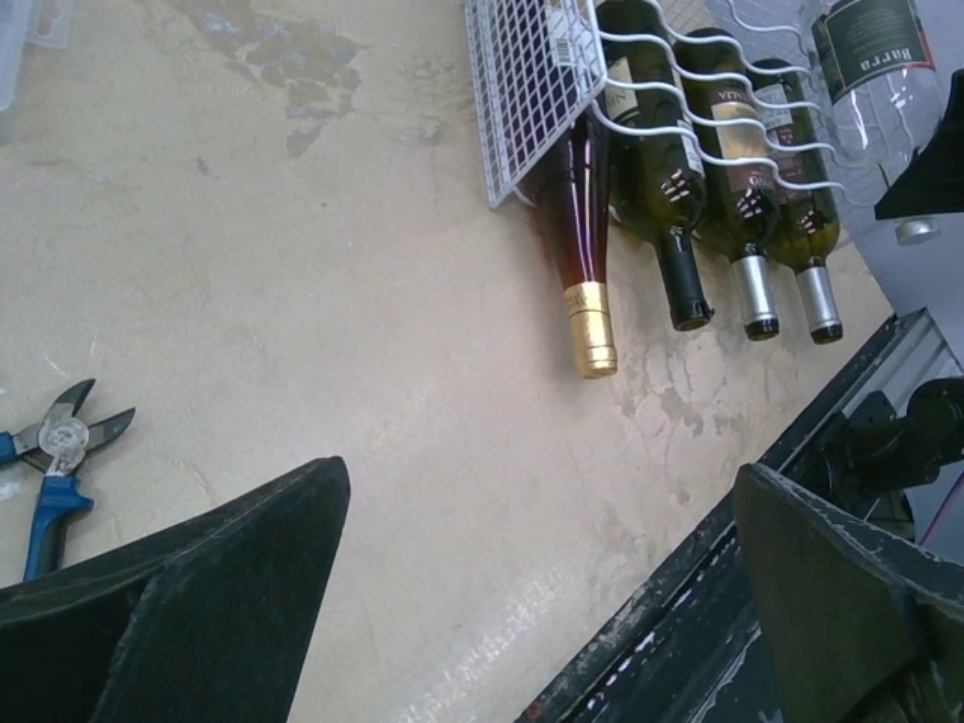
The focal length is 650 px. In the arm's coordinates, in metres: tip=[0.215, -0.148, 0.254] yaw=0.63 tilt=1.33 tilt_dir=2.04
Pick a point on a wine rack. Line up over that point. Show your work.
Wine rack: pixel (533, 36)
Going straight down, the gripper lands at: (308, 582)
Gap right in the image ≈ 0.068 m
Gap up in the image ≈ 0.351 m
Image right, in the arm's axes = (cos(yaw), sin(yaw)) = (cos(0.63), sin(0.63)) = (0.808, 0.589)
Image up, in the arm's axes = (-sin(yaw), cos(yaw)) = (-0.589, 0.808)
Move = gap right × image right + gap up × image up = 0.068 × (0.808, 0.589) + 0.351 × (-0.589, 0.808) = (-0.152, 0.324) m
New position = tip + move = (0.215, -0.148) + (-0.152, 0.324) = (0.063, 0.176) m
Length of the move = √((-0.152)² + 0.324²) = 0.358 m
Lined up to begin with (within 0.02 m)? 0.358 ≥ 0.02, so no
